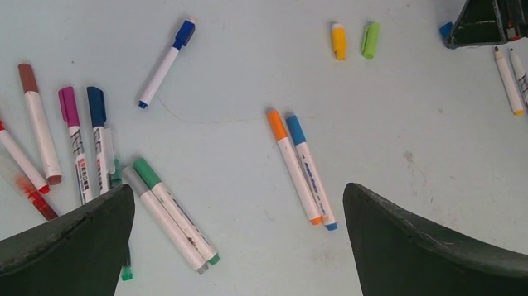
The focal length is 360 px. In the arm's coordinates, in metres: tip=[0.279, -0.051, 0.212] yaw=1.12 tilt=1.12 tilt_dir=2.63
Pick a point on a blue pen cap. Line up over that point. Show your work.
Blue pen cap: pixel (96, 98)
Where the gripper would land: (214, 215)
Error right in the image ≈ -0.117 m
Error up in the image ≈ 0.108 m
Image right, in the arm's axes = (cos(yaw), sin(yaw)) = (cos(1.12), sin(1.12)) = (0.436, 0.900)
Image up, in the arm's axes = (-sin(yaw), cos(yaw)) = (-0.900, 0.436)
Move = error right × image right + error up × image up = -0.117 × (0.436, 0.900) + 0.108 × (-0.900, 0.436) = (-0.148, -0.058) m
Goal = tip + move = (0.279, -0.051) + (-0.148, -0.058) = (0.131, -0.109) m
Distance to move = √((-0.148)² + (-0.058)²) = 0.159 m
Lined up to begin with (within 0.02 m)? 0.159 ≥ 0.02, so no
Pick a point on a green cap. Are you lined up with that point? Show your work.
Green cap: pixel (150, 179)
Where the gripper would land: (214, 215)
Error right in the image ≈ -0.061 m
Error up in the image ≈ 0.033 m
Image right, in the arm's axes = (cos(yaw), sin(yaw)) = (cos(1.12), sin(1.12)) = (0.436, 0.900)
Image up, in the arm's axes = (-sin(yaw), cos(yaw)) = (-0.900, 0.436)
Move = error right × image right + error up × image up = -0.061 × (0.436, 0.900) + 0.033 × (-0.900, 0.436) = (-0.056, -0.041) m
Goal = tip + move = (0.279, -0.051) + (-0.056, -0.041) = (0.223, -0.092) m
Distance to move = √((-0.056)² + (-0.041)²) = 0.069 m
Lined up (within 0.02 m)? 0.069 ≥ 0.02, so no
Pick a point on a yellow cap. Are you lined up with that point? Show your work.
Yellow cap: pixel (338, 30)
Where the gripper would land: (214, 215)
Error right in the image ≈ 0.133 m
Error up in the image ≈ 0.203 m
Image right, in the arm's axes = (cos(yaw), sin(yaw)) = (cos(1.12), sin(1.12)) = (0.436, 0.900)
Image up, in the arm's axes = (-sin(yaw), cos(yaw)) = (-0.900, 0.436)
Move = error right × image right + error up × image up = 0.133 × (0.436, 0.900) + 0.203 × (-0.900, 0.436) = (-0.125, 0.208) m
Goal = tip + move = (0.279, -0.051) + (-0.125, 0.208) = (0.154, 0.157) m
Distance to move = √((-0.125)² + 0.208²) = 0.243 m
Lined up (within 0.02 m)? 0.243 ≥ 0.02, so no
